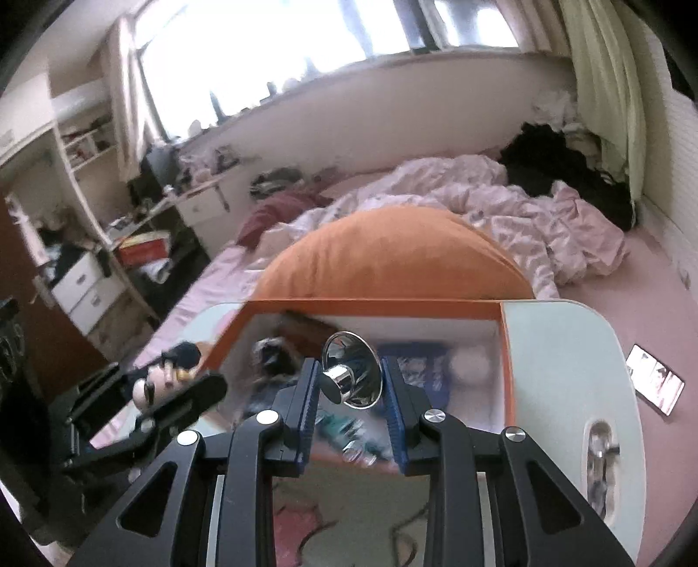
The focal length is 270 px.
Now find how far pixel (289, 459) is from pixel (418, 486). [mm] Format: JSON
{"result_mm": 145}
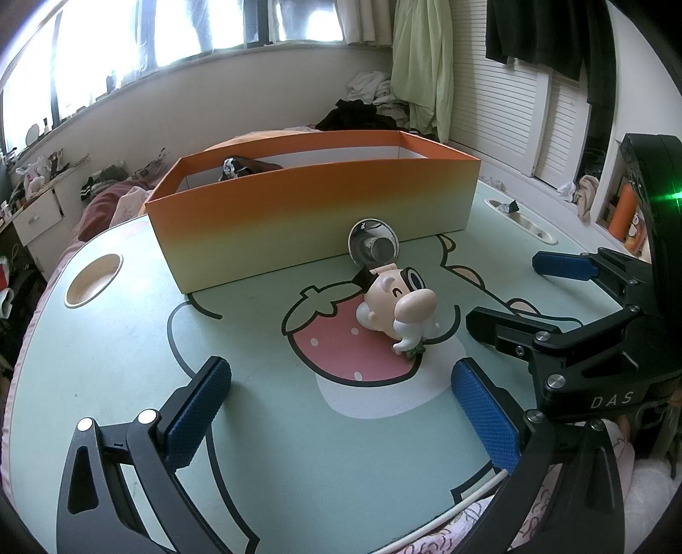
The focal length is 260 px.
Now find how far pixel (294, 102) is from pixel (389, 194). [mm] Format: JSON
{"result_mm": 1382}
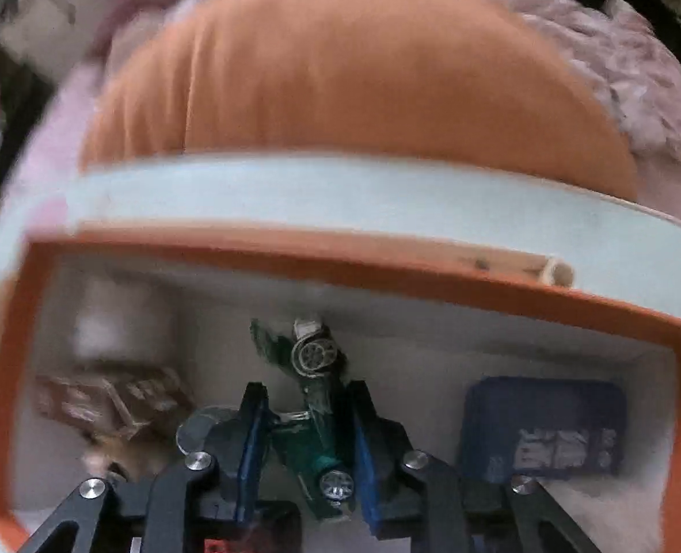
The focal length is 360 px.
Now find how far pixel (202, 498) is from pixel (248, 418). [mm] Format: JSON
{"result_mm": 31}
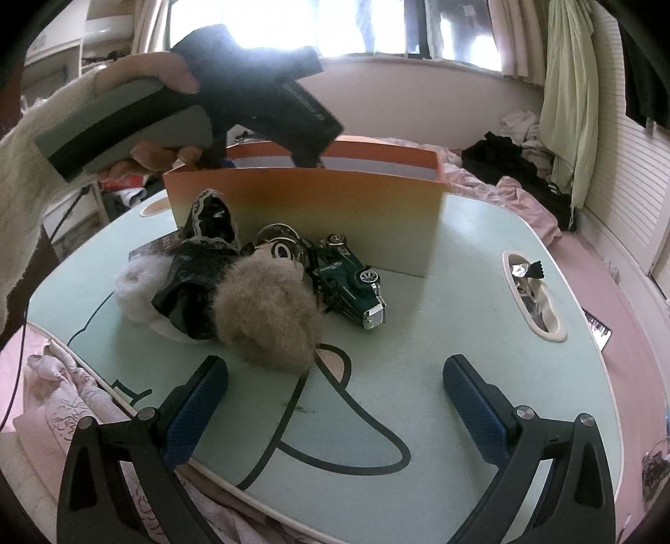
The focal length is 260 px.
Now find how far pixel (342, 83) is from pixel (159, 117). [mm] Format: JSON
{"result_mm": 1488}
